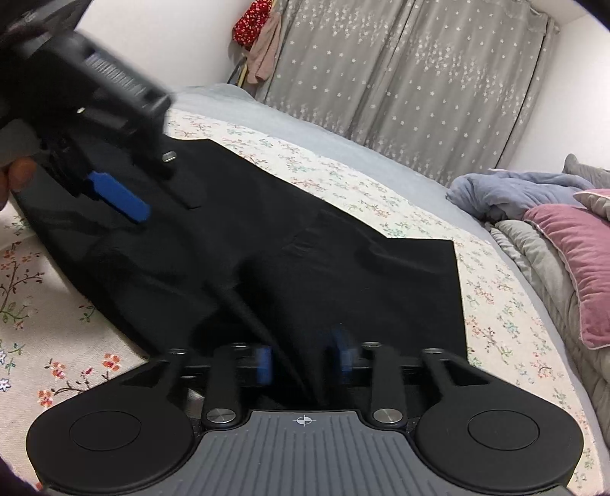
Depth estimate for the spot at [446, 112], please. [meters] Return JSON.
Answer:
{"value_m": 1.879}
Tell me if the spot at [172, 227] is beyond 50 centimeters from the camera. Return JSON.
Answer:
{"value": false}
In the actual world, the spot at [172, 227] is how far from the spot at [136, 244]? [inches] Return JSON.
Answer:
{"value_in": 1.4}
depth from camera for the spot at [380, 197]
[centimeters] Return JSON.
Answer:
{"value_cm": 51.9}
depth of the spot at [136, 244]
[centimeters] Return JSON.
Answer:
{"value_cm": 17.5}
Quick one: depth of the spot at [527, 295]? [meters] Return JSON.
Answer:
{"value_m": 0.427}
